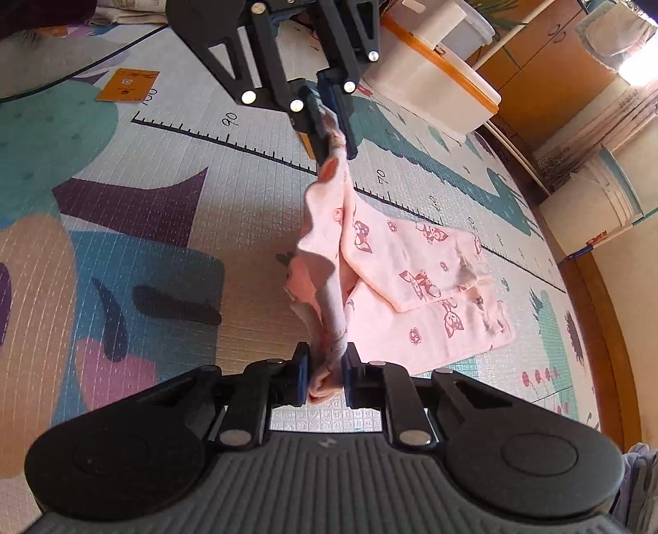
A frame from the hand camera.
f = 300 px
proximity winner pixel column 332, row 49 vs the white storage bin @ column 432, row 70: pixel column 332, row 49
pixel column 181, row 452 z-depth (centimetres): 5
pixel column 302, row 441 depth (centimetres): 5
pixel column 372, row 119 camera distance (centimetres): 49
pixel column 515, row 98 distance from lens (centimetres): 117
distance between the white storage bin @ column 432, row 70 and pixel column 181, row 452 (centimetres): 76
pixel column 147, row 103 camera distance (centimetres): 24
